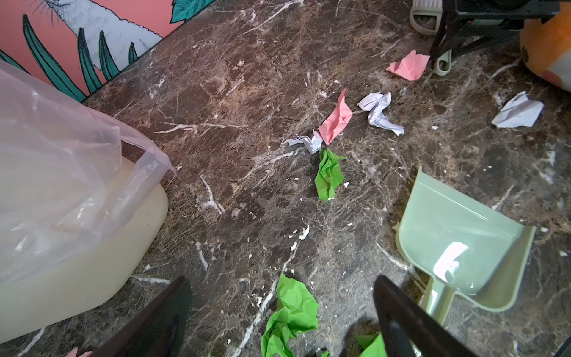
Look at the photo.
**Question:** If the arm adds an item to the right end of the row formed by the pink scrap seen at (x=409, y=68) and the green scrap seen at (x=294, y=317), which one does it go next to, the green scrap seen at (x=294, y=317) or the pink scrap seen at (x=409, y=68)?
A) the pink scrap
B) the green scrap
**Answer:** A

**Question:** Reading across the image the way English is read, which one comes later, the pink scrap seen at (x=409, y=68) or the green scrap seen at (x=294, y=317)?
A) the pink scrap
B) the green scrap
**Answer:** A

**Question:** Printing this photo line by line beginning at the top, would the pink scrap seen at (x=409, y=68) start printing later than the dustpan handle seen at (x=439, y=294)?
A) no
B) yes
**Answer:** A

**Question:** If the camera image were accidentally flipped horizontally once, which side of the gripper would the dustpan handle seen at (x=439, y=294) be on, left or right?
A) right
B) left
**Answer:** B

